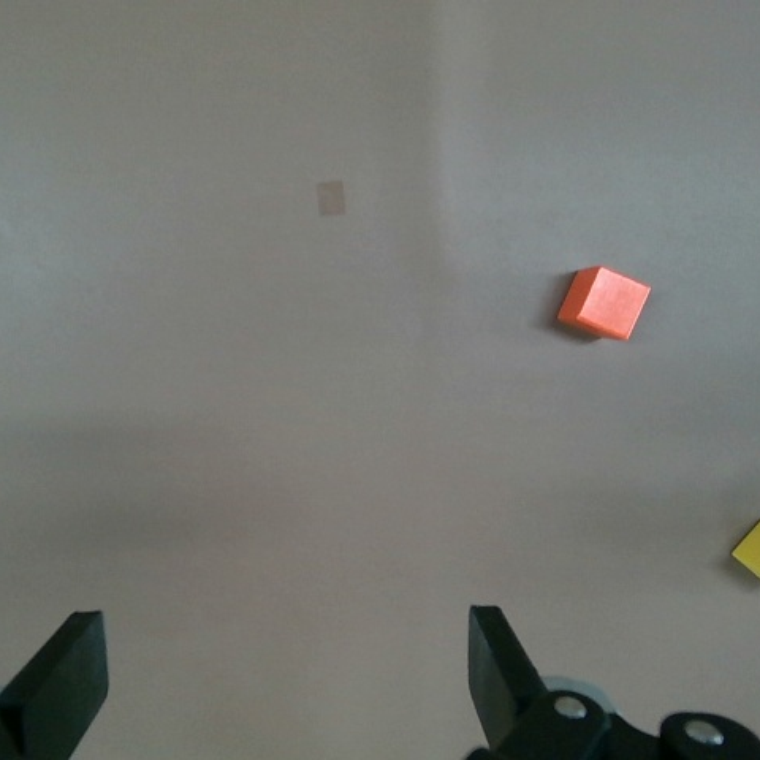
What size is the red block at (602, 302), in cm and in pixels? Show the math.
Physical size ~ 6.1 cm
Endpoints: (571, 289), (638, 317)
Size in pixels = sqrt((638 - 571)**2 + (317 - 289)**2) = 73 px
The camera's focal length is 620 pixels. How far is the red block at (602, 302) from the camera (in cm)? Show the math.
Depth = focal length * physical size / size in pixels = 620 * 6.1 / 73 = 51.8 cm
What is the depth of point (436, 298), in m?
0.566
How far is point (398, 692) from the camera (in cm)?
61.4
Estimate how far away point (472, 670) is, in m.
0.154
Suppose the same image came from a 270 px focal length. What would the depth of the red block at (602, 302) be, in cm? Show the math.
Depth = focal length * physical size / size in pixels = 270 * 6.1 / 73 = 22.6 cm
